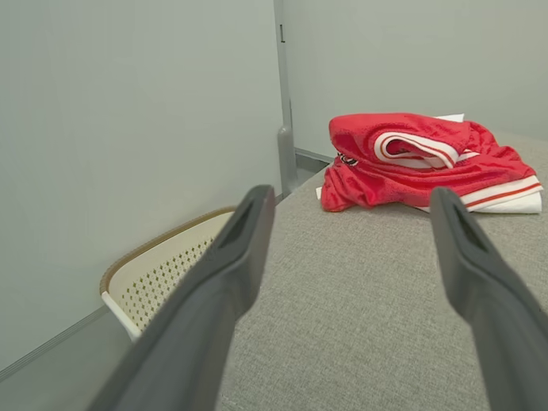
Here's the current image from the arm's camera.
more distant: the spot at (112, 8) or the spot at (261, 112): the spot at (261, 112)
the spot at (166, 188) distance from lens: 69.2 centimeters
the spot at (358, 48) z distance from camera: 87.6 centimeters
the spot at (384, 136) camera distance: 33.7 centimeters
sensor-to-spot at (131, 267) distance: 67.1 centimeters
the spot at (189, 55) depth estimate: 63.5 centimeters
